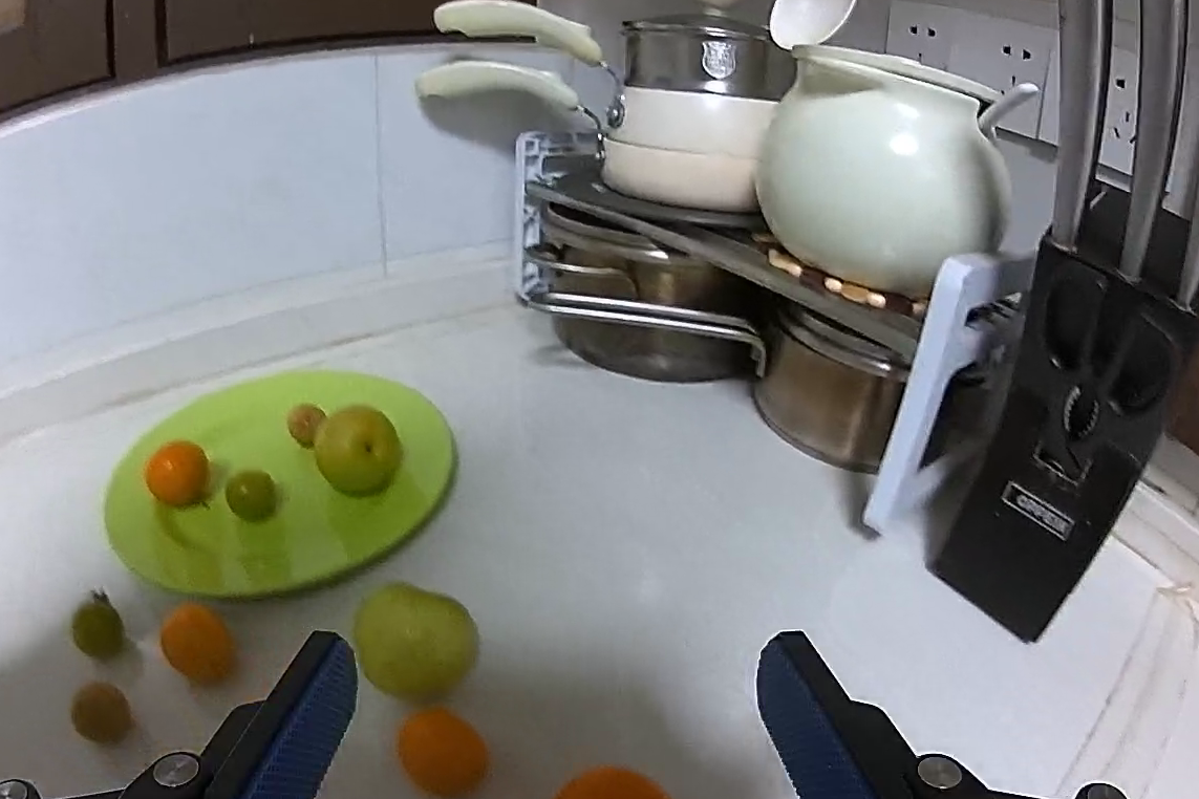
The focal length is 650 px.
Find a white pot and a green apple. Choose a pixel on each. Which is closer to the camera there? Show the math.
White pot: at (882, 176), depth ≈ 26.6 cm
Green apple: at (416, 640), depth ≈ 23.2 cm
Depths: 23.2 < 26.6
Closer to the camera: green apple
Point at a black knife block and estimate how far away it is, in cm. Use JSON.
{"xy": [1104, 342], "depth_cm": 19.2}
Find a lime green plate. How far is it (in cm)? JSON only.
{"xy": [200, 551], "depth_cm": 30.3}
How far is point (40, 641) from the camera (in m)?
0.25
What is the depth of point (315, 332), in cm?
51.2
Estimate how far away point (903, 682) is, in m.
0.26
